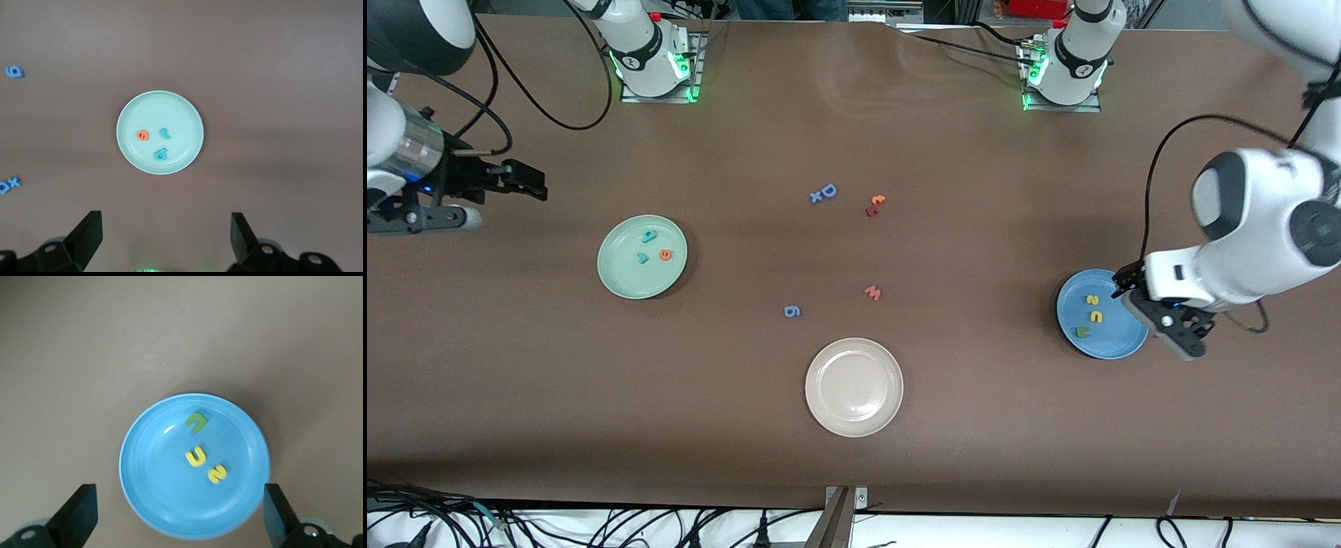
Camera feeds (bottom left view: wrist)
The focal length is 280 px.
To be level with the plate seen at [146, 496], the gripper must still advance 8 inches.
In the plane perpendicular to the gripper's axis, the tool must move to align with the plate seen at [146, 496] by 3 inches to the left and 4 inches down.
